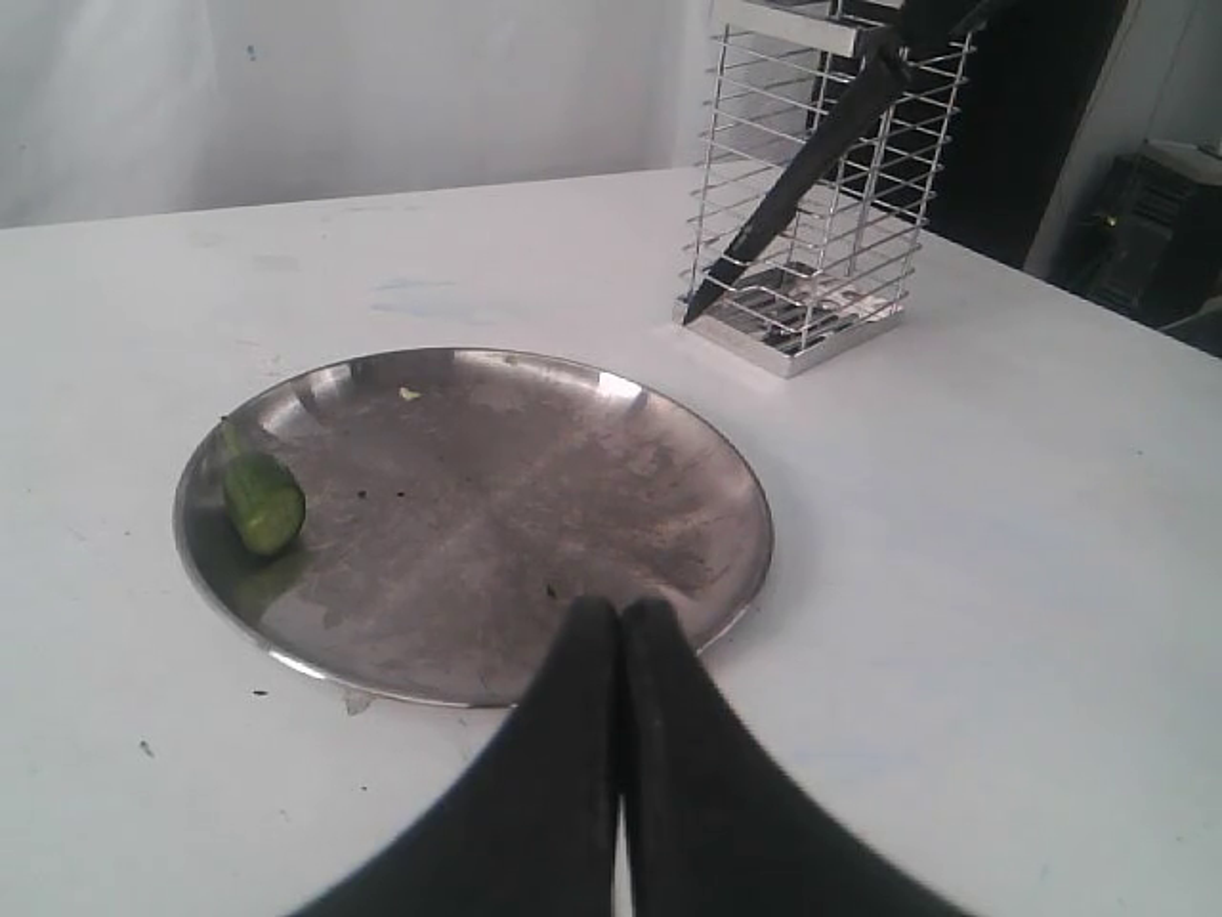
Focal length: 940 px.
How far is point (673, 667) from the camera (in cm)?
9.7
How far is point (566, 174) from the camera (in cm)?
102.4
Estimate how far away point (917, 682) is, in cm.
38.8
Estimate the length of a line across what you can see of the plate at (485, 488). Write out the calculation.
Real size ≈ 25.8 cm
Opposite edges: (176, 527), (770, 527)
Size in pixels = 770 - 176 = 594 px
